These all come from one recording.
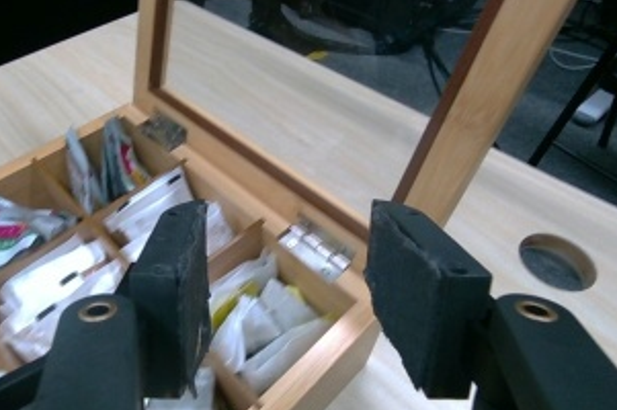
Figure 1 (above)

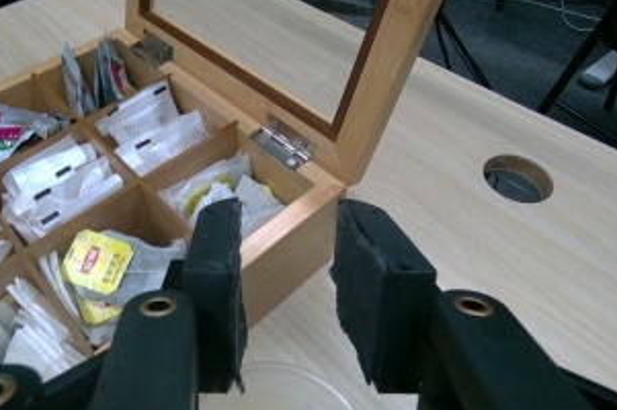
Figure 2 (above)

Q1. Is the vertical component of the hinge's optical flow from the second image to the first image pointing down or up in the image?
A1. down

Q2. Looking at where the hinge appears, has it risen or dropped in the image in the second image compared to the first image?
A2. risen

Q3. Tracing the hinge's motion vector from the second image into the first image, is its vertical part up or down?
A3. down

